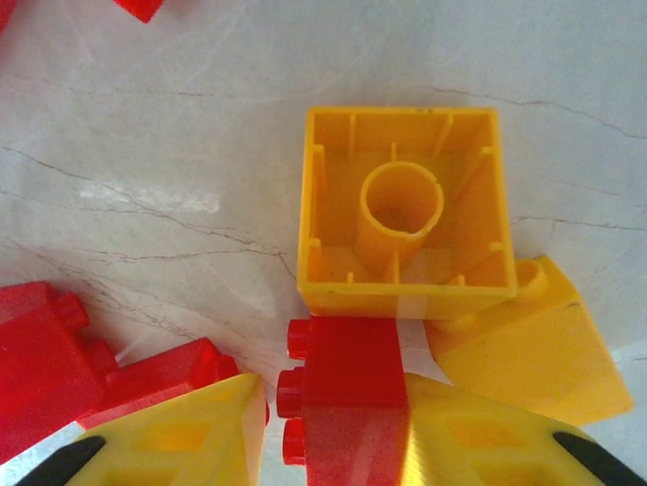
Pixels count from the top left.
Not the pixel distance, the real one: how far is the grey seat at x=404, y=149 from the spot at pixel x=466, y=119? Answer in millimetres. grey seat not found
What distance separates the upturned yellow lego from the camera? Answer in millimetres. 75 millimeters
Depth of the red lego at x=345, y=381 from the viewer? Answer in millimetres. 72 millimeters
